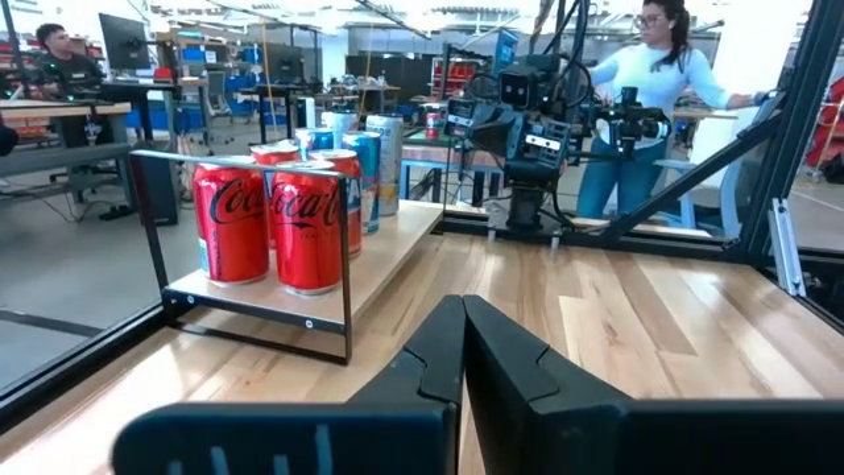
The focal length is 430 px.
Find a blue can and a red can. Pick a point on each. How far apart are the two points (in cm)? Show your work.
Blue can: at (361, 143), depth ≈ 56.5 cm
Red can: at (230, 193), depth ≈ 40.1 cm
Offset across the image ≈ 13.1 cm
Depth offset = 56.5 − 40.1 = 16.4 cm
Distance = √(offset across the image² + depth offset²) = √(13.1² + 16.4²) = 21.0 cm
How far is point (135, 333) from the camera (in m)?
0.41
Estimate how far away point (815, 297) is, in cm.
68.8
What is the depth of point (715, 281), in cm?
61.9
